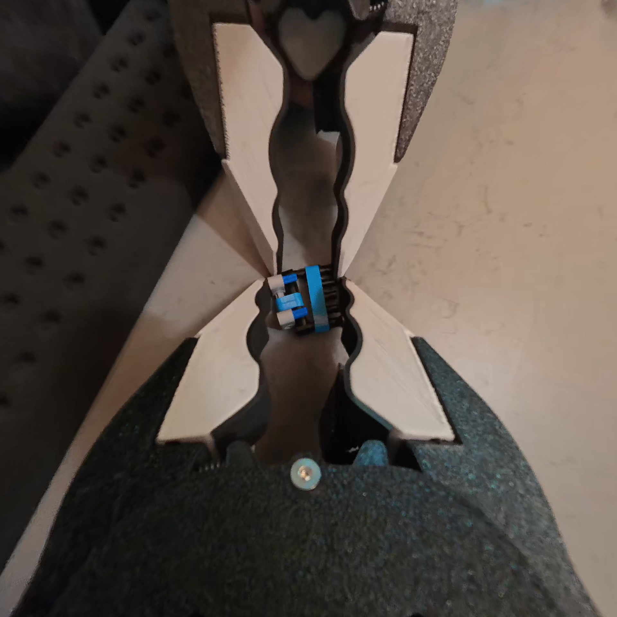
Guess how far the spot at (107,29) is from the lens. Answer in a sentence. From where the picture was taken, the spot at (107,29) is about 0.185 m away.
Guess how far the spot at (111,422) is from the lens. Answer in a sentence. From where the picture was taken, the spot at (111,422) is about 0.065 m away.
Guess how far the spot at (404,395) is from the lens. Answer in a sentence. From where the picture was taken, the spot at (404,395) is about 0.072 m away.
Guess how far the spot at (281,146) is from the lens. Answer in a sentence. From where the picture was taken, the spot at (281,146) is about 0.172 m away.
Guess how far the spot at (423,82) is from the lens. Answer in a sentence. From where the picture was taken, the spot at (423,82) is about 0.098 m away.
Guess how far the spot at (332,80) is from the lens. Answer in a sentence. From where the picture was taken, the spot at (332,80) is about 0.116 m away.
